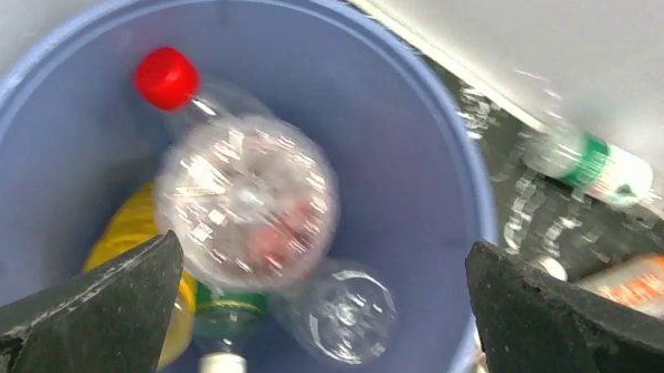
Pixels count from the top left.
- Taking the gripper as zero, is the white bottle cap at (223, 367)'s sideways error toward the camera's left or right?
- Left
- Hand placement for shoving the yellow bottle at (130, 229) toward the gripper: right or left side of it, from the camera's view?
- Left
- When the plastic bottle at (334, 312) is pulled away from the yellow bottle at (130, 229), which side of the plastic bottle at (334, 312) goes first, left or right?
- Right
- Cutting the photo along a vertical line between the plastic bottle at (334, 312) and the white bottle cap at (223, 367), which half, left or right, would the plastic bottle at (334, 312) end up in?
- Right
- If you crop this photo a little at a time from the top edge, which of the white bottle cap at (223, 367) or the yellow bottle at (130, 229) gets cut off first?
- The yellow bottle
